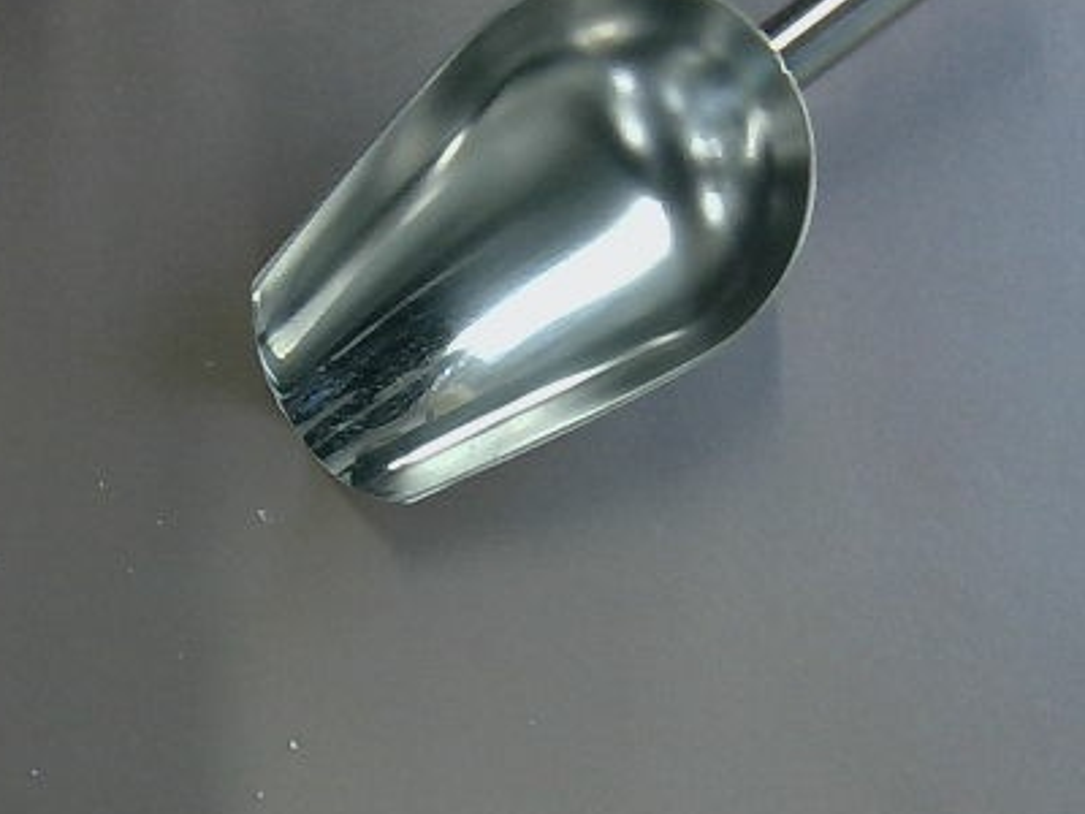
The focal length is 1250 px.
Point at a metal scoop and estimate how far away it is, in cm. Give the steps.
Position in the image: (533, 231)
Edges: (490, 23), (756, 313)
Size in pixels = √((756 - 490)² + (313 - 23)²) = 394 px
True size ≈ 9.6 cm
Depth = focal length × true size / size in pixels = 1250 × 9.6 / 394 = 30.5 cm
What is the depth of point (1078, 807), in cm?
34.7
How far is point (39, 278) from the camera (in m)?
0.341
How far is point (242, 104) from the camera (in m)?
0.342
